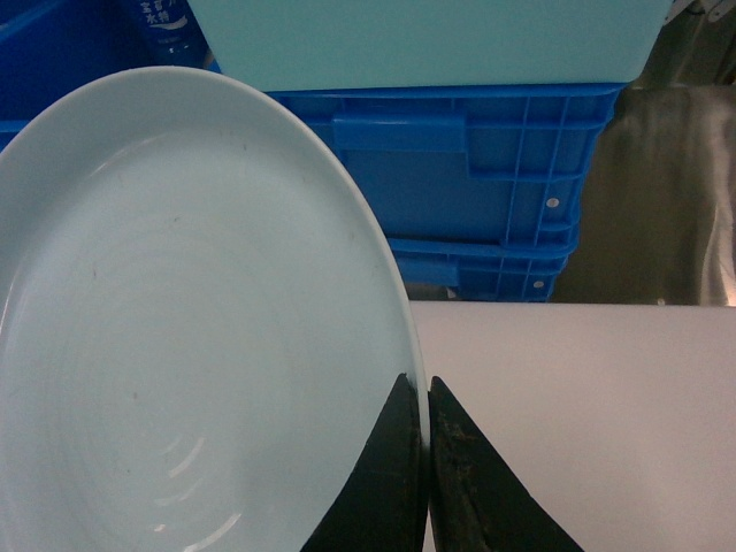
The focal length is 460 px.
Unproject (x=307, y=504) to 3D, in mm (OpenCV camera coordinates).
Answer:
(-16, 53, 111)

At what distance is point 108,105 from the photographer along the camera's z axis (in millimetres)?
131

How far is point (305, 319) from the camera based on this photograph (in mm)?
116

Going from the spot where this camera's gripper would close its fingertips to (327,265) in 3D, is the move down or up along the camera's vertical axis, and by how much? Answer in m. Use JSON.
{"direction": "up", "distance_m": 0.028}

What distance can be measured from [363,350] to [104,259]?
0.310ft

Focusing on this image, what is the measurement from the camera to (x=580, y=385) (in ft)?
1.297

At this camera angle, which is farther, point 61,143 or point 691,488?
point 691,488

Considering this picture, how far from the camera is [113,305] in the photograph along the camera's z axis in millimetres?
142

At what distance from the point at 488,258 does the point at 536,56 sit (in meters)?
0.195

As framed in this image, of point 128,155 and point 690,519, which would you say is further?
point 690,519

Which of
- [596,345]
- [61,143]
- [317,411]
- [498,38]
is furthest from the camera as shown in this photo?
[596,345]

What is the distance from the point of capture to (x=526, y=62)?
302 millimetres

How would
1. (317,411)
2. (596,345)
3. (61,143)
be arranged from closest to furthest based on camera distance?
(317,411), (61,143), (596,345)

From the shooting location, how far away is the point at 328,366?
0.112 meters

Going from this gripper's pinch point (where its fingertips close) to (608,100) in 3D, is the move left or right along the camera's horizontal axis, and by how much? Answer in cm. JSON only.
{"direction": "right", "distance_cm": 15.2}

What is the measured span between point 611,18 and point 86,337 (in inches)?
12.60

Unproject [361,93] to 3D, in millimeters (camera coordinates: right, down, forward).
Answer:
(-10, -142, 338)

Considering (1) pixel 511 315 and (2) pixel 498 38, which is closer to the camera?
(2) pixel 498 38

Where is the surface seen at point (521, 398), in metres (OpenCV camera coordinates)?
(0.125, 0.096, 0.394)

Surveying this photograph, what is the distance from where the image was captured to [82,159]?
14.3 centimetres

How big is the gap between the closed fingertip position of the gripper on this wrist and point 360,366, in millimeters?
15

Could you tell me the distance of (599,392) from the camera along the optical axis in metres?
0.390

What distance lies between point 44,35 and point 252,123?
653 millimetres

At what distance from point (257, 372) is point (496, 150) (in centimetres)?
30.0

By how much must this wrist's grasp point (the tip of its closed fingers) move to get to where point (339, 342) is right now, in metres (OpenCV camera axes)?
(-0.018, -0.009, 0.010)

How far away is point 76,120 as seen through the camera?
0.439ft

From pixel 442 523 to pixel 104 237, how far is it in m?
0.131
